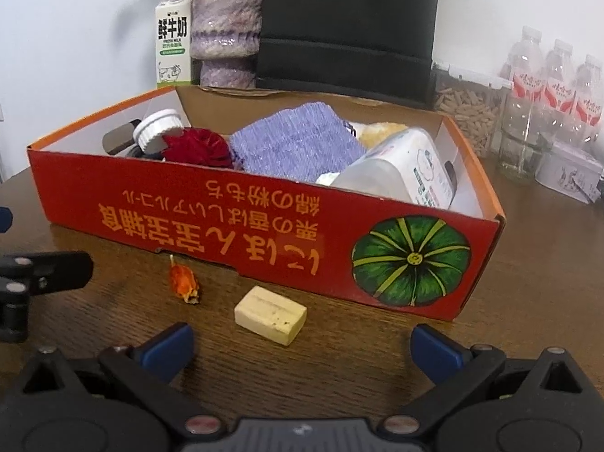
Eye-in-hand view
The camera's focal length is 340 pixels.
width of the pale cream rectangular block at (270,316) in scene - 2.3 centimeters
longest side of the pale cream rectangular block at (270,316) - 3.4 centimeters
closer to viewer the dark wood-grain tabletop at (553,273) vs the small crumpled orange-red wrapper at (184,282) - The small crumpled orange-red wrapper
